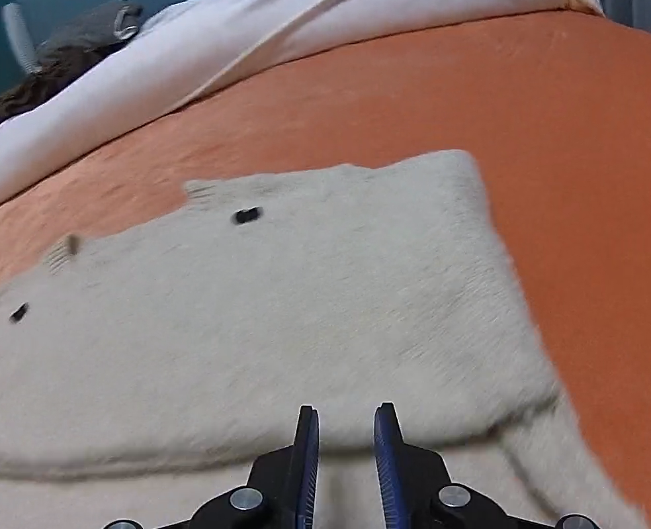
How much more depth does the spot at (136, 443) have than the spot at (581, 434)? No need to be exact.
=> The spot at (136, 443) is farther from the camera than the spot at (581, 434) by 0.04 metres.
Report the depth value at the spot at (21, 366). No need to be exact.
=> The spot at (21, 366) lies at roughly 0.22 metres from the camera.
How far are the spot at (581, 434) and the spot at (630, 224) from each other? No need to be exact.
=> The actual distance between the spot at (581, 434) and the spot at (630, 224) is close to 0.15 metres.
Which is closest to the camera between the spot at (420, 90) and the spot at (219, 513)?
=> Comparing the spot at (420, 90) with the spot at (219, 513), the nearer to the camera is the spot at (219, 513).
Where along the depth axis is the spot at (147, 224), counting from the camera? No need to be exact.
=> The depth of the spot at (147, 224) is 0.31 metres.
The spot at (136, 443) is how far from the spot at (219, 513)? No need to be exact.
=> The distance from the spot at (219, 513) to the spot at (136, 443) is 0.12 metres.
What's the distance to the spot at (630, 224) from the camera position? No need to be exact.
=> From the lens, the spot at (630, 224) is about 0.20 metres away.
